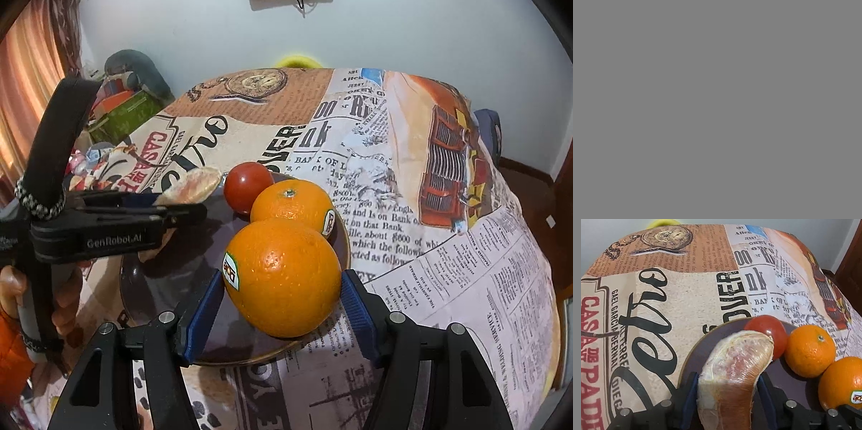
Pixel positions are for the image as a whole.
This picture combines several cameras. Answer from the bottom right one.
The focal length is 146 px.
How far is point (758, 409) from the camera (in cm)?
12.8
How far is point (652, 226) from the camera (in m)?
0.675
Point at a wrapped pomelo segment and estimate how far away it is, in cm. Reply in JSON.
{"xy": [734, 387], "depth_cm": 9.8}
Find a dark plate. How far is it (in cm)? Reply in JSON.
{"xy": [691, 366], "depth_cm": 12.6}
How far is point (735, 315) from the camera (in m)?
0.199
